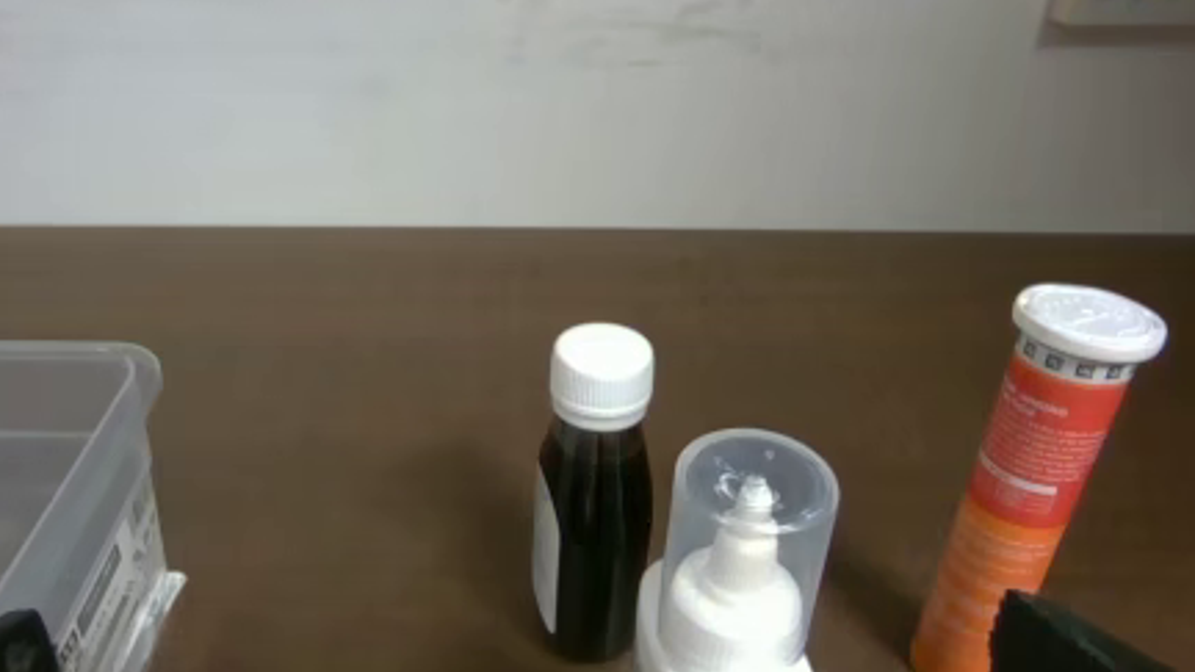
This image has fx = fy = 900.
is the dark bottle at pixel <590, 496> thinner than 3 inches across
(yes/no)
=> Yes.
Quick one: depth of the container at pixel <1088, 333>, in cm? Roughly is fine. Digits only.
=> 23
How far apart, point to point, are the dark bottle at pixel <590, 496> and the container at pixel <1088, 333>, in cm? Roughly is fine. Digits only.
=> 14
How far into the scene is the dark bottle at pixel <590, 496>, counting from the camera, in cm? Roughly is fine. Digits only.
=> 27
